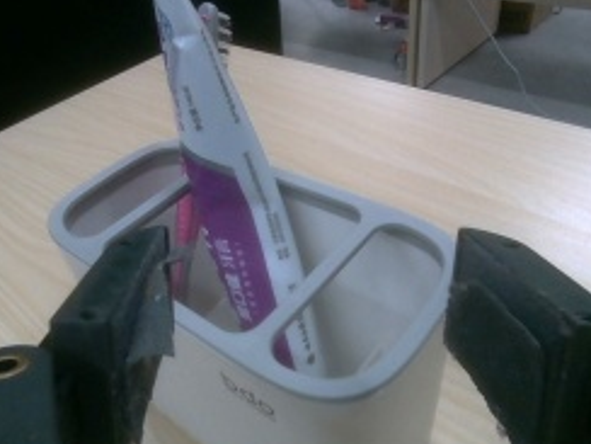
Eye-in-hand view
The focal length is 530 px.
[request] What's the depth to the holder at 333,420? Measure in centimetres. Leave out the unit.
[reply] 14
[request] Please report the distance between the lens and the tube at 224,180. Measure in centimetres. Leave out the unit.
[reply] 19
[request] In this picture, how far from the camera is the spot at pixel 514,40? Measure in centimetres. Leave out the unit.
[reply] 206
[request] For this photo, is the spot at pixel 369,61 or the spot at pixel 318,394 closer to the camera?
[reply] spot at pixel 318,394
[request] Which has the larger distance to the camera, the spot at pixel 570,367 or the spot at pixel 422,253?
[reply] spot at pixel 422,253
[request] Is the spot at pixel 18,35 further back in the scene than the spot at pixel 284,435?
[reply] Yes
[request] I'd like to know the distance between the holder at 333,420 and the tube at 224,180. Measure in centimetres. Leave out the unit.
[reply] 9
